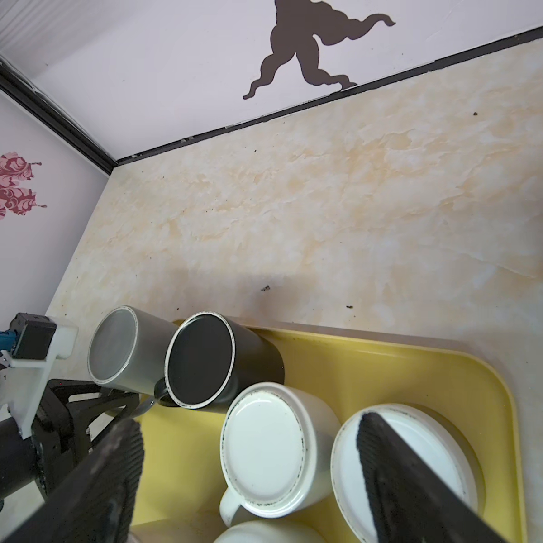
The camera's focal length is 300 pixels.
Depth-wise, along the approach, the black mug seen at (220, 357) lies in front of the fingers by 135 millimetres.
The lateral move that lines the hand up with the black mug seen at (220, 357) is 21 millimetres to the left.
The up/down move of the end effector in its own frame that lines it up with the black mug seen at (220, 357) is 101 millimetres down.
